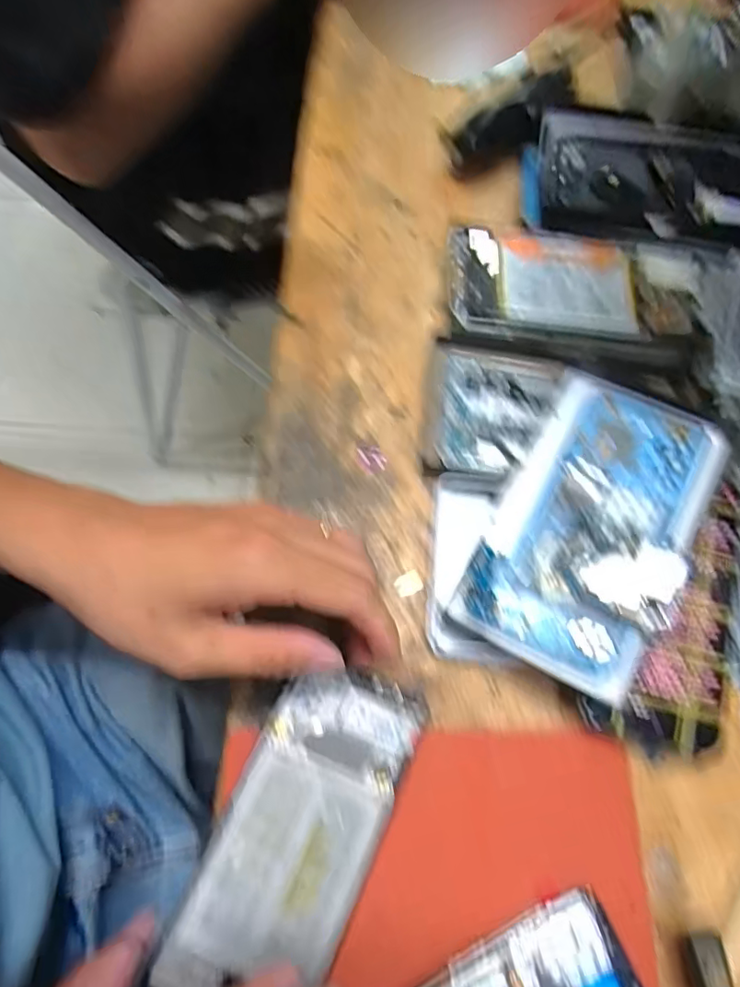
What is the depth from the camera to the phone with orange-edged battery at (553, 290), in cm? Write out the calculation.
Edge pixels: (446, 276), (691, 308)
True size across the view: about 16.0 cm
Size in the image = sqrt((691 - 446)^2 + (308 - 276)^2) = 247 px
Focal length: about 530 px
Distance = focal length * true size / size in the image = 530 * 16.0 / 247 = 34.3 cm
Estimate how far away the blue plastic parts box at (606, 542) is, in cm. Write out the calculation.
Edge pixels: (665, 402), (536, 669)
True size across the view: about 16.1 cm
Size in the image = sqrt((665 - 536)^2 + (669 - 402)^2) = 297 px
Distance = focal length * true size / size in the image = 530 * 16.1 / 297 = 28.7 cm
